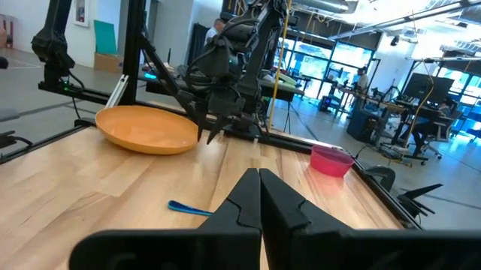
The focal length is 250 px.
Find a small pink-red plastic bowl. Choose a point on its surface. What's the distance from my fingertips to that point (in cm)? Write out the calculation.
Where the fingertips would meet: at (262, 179), depth ≈ 10.9 cm
Small pink-red plastic bowl: at (331, 161), depth ≈ 64.4 cm
Ahead = object depth − fingertip depth = 64.4 − 10.9 = 53.5 cm
Right of the fingertips ≈ 23.6 cm
Down from the fingertips ≈ 4.5 cm
Straight-line distance = √(ahead² + right² + down²) = √(53.5² + 23.6² + 4.5²) = 58.6 cm
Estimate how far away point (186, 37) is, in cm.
556.8
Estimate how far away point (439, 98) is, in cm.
364.9
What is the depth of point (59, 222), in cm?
30.0
